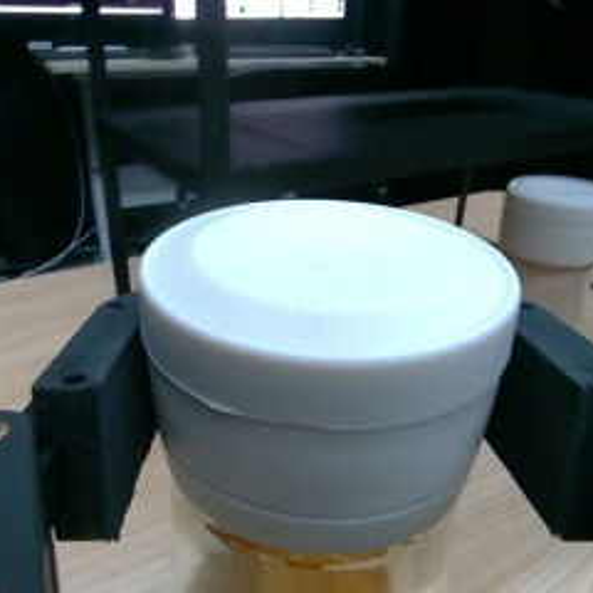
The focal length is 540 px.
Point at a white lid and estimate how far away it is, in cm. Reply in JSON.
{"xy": [559, 208], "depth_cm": 27.9}
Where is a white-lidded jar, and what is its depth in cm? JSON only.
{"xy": [329, 307], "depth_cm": 6.7}
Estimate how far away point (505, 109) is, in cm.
39.8
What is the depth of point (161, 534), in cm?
25.9
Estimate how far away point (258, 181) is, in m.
0.234
